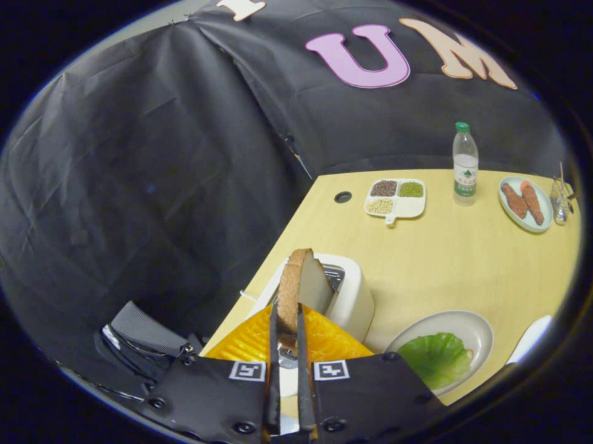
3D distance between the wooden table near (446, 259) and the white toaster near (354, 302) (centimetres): 27.3
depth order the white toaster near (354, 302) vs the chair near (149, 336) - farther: chair
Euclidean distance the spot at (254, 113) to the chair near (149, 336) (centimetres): 108.0
